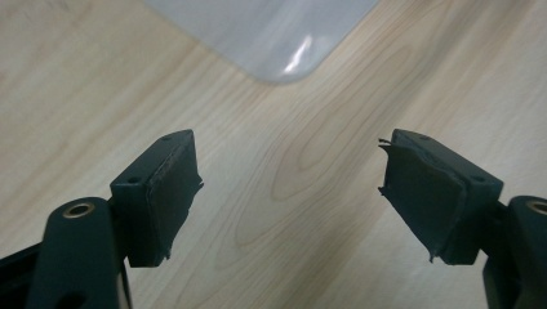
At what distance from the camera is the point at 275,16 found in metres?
0.196

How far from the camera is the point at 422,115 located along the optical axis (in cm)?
15.5

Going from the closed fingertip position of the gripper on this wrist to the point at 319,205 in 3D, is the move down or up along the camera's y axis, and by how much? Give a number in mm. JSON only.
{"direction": "down", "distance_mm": 24}

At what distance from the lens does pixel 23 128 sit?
0.189 m

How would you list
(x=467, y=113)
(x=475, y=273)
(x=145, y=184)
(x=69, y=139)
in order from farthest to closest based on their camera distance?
(x=69, y=139) > (x=467, y=113) > (x=475, y=273) > (x=145, y=184)

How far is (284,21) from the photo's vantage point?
19.3 cm

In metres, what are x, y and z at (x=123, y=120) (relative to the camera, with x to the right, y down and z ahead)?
(-0.097, -0.022, 0.180)

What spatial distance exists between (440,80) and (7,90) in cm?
29.5

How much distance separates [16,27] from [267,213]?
26.1cm

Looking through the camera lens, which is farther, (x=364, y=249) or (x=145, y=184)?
(x=364, y=249)

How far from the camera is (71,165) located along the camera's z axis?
173mm

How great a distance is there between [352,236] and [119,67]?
0.623ft

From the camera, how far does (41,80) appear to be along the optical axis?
20.3 cm

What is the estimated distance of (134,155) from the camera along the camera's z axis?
0.170 meters

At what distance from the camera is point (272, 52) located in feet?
0.603

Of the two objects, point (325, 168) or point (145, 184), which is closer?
point (145, 184)

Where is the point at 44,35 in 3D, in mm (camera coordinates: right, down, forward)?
(-182, -95, 221)

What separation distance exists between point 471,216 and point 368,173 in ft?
0.257

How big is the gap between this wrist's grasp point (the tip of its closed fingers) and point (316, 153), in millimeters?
46

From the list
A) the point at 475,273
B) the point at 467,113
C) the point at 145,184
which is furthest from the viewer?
the point at 467,113

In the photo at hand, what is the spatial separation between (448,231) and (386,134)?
8.8 cm

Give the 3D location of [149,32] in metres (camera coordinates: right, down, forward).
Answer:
(-0.093, -0.091, 0.207)

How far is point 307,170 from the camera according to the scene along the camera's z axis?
152mm

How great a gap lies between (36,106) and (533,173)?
303mm

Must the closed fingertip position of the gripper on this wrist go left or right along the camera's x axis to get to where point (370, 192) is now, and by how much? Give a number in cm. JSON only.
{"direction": "right", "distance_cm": 4.0}

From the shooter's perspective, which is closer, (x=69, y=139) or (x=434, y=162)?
(x=434, y=162)

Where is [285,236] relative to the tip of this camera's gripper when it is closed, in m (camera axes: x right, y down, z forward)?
(-0.004, 0.039, 0.029)
